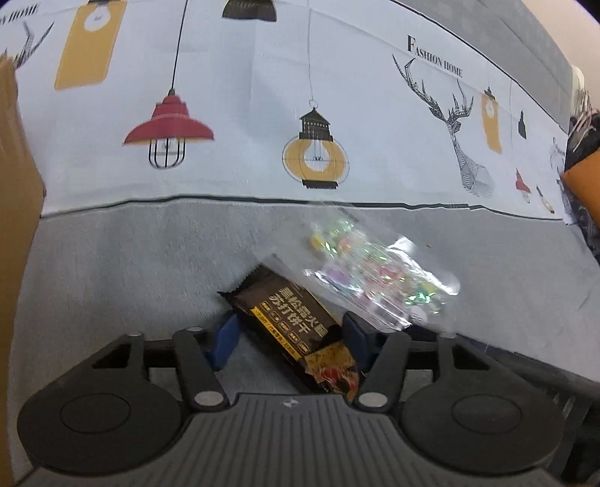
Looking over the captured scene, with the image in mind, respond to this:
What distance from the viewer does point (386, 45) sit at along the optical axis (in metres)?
0.279

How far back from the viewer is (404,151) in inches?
11.33

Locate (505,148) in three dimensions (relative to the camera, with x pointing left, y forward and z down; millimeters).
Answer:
(-408, 403, -200)

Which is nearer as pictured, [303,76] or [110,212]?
[110,212]

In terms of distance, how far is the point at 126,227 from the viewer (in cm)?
16.9

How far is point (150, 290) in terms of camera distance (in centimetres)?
14.9

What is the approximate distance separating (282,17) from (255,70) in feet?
0.268

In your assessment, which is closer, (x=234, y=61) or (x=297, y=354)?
(x=297, y=354)

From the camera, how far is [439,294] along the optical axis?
0.215 metres

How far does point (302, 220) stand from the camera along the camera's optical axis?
21.4 centimetres

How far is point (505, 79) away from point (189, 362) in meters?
0.680

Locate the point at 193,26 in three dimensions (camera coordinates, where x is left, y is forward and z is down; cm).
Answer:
(9.8, 19.2, -21.9)

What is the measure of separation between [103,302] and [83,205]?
0.290 feet

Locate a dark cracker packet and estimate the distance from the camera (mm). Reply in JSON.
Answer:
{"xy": [288, 321], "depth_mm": 144}

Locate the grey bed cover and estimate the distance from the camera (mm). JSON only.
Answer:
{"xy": [124, 262], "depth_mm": 154}

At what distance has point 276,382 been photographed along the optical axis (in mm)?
139

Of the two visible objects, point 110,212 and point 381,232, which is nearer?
point 110,212

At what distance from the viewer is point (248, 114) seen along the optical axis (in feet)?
0.746

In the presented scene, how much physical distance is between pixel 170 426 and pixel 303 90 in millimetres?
279
